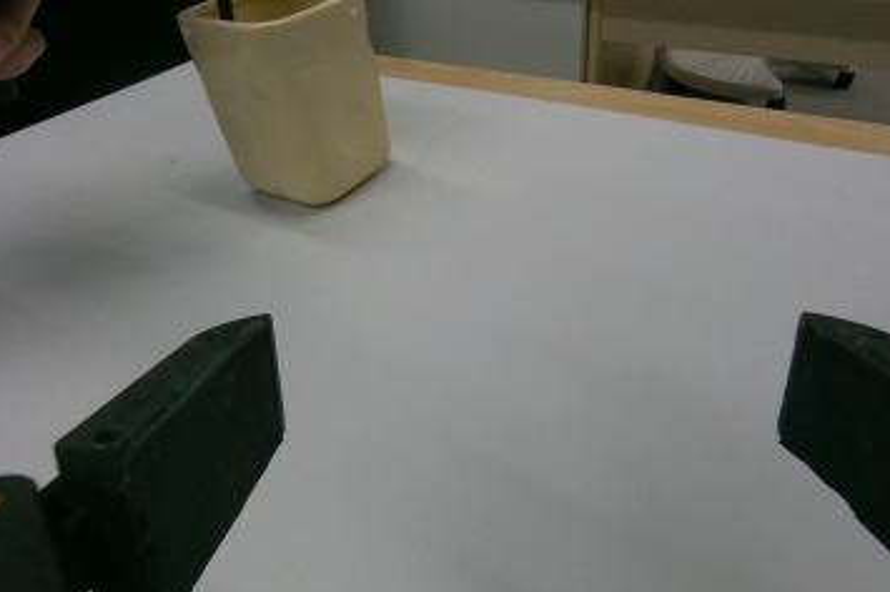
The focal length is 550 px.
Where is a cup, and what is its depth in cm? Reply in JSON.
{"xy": [284, 58], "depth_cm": 27.5}
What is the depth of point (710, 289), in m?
0.259
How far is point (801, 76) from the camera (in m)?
1.844
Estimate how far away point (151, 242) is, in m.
0.326
